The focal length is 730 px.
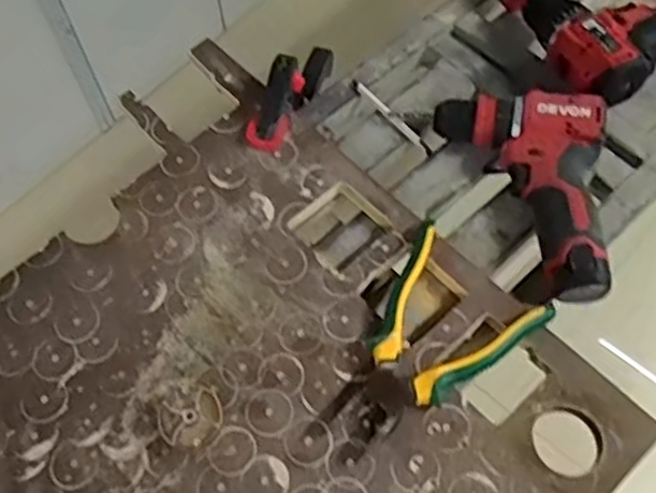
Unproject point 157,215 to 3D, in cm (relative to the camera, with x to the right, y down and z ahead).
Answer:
(-14.9, -2.7, 63.4)

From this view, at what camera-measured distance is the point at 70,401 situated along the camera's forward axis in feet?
1.835

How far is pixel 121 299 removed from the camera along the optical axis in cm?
59.6

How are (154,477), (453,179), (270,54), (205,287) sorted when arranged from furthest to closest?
1. (270,54)
2. (453,179)
3. (205,287)
4. (154,477)

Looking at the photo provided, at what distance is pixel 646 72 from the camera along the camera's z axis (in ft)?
2.124

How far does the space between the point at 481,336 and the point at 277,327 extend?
0.547 feet

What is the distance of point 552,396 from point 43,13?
4.437 ft

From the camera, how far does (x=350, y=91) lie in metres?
0.720

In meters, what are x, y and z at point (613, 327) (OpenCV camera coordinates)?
(0.653, 0.184, 1.683)

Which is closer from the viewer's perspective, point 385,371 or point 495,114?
point 385,371

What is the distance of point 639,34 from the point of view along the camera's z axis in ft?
2.221

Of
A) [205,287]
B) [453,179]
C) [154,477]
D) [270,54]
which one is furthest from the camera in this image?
[270,54]

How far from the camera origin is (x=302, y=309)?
0.593 m

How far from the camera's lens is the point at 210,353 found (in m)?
0.575

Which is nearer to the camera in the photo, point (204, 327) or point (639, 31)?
point (204, 327)

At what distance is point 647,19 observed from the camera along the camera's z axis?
0.673 m

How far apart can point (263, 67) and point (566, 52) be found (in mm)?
1332

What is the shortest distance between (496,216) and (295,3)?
1.475m

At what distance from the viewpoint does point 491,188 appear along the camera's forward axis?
66.4 cm

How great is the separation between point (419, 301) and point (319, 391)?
0.391 ft

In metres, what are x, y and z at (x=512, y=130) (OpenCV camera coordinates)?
(0.163, -0.102, 0.650)

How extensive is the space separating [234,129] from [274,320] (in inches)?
7.73

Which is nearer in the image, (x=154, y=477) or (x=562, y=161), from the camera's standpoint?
(x=154, y=477)
